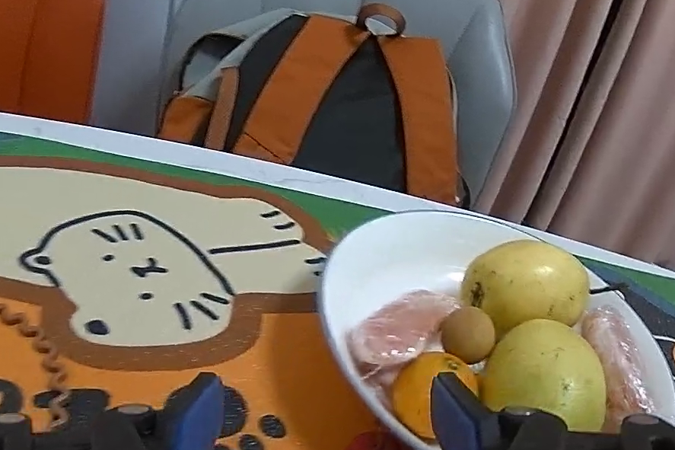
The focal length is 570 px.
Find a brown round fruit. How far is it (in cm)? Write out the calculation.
Location: (468, 331)
Edge pixels: (444, 320), (493, 346)
Span in the image = sqrt((493 - 444)^2 + (346 - 320)^2) = 55 px
Actual span: about 2.6 cm
Depth = focal length * actual span / span in the image = 570 * 2.6 / 55 = 26.9 cm
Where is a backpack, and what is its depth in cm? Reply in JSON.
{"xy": [324, 94], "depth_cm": 63.9}
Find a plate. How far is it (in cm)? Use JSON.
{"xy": [396, 255], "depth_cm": 32.0}
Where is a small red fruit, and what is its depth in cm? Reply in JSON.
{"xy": [374, 448], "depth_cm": 22.1}
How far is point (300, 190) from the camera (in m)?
0.413
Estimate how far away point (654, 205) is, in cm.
163.9
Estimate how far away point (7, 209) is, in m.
0.311
